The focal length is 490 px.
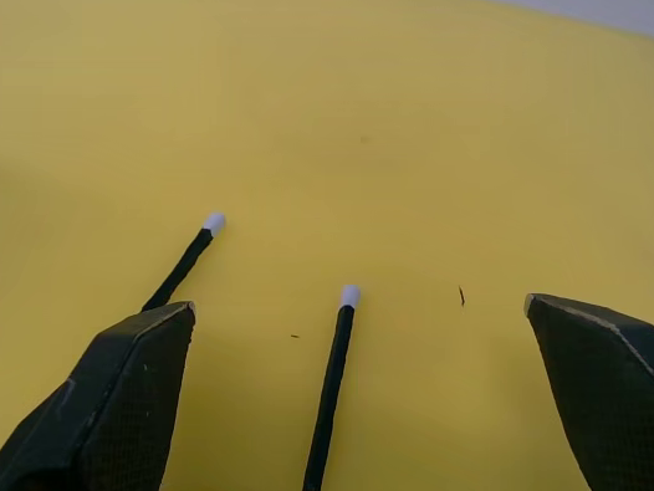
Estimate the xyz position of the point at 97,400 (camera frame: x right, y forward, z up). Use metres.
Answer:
(-0.030, 0.062, -0.020)

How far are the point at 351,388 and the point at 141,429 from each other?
49mm

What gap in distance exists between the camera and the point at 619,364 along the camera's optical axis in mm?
74

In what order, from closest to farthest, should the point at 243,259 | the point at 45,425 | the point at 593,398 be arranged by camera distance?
the point at 45,425
the point at 593,398
the point at 243,259

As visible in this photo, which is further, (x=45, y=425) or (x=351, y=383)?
(x=351, y=383)

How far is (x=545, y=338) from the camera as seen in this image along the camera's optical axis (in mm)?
97

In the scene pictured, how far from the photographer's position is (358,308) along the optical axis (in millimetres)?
120

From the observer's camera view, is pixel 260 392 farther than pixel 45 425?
Yes

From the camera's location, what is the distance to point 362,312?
0.120m

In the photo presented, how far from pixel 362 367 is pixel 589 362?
4.7cm

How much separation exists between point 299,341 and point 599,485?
2.53 inches

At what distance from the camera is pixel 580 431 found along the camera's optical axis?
8.4 cm

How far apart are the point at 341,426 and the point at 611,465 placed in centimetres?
4.9

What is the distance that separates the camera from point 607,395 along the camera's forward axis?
7.6 cm

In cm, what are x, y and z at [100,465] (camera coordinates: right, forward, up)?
(-2.9, 6.0, -2.8)

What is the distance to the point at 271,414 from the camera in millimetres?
100

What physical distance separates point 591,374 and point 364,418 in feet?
0.147

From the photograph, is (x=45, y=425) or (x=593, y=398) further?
(x=593, y=398)

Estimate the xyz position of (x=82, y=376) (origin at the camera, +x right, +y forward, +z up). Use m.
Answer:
(-0.034, 0.066, -0.018)

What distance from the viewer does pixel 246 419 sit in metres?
0.098

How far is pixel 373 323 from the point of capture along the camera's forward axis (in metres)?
0.118

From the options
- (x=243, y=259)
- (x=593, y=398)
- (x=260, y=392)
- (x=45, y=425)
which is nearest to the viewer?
(x=45, y=425)
